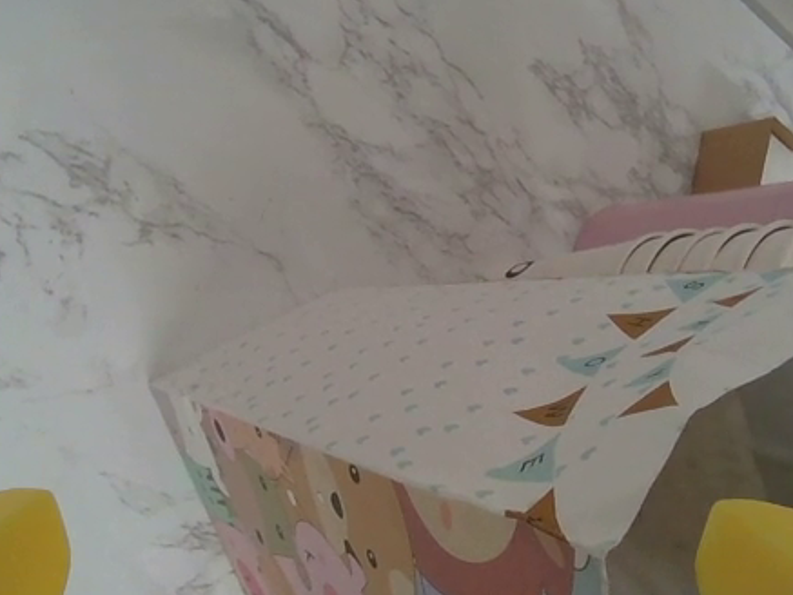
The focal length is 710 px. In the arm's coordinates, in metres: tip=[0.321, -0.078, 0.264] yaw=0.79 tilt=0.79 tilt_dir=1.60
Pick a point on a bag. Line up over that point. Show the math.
Bag: pixel (525, 479)
Where the gripper would land: (52, 393)
Gap right in the picture ≈ 0.039 m
Gap up in the picture ≈ 0.001 m
Picture right, in the arm's axes = (cos(yaw), sin(yaw)) = (cos(0.79), sin(0.79)) = (0.704, 0.710)
Picture up, in the arm's axes = (-sin(yaw), cos(yaw)) = (-0.710, 0.704)
Move = gap right · picture right + gap up · picture up = 0.039 · (0.704, 0.710) + 0.001 · (-0.710, 0.704) = (0.027, 0.028) m
New position = tip + move = (0.321, -0.078) + (0.027, 0.028) = (0.348, -0.050) m
Distance to move = √(0.027² + 0.028²) = 0.039 m
Lined up already (within 0.02 m)? 0.039 ≥ 0.02, so no
